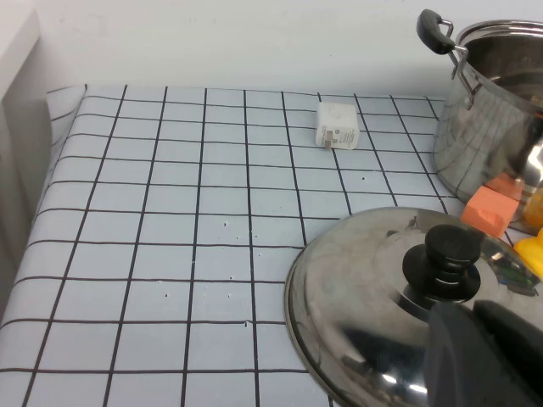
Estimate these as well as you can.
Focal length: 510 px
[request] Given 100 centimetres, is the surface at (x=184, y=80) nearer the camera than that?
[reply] Yes.
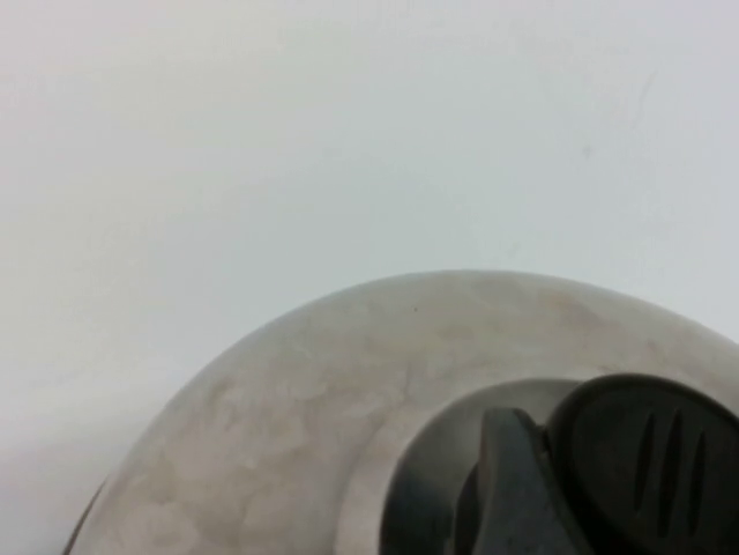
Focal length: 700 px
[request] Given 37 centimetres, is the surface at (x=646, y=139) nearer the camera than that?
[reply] No.
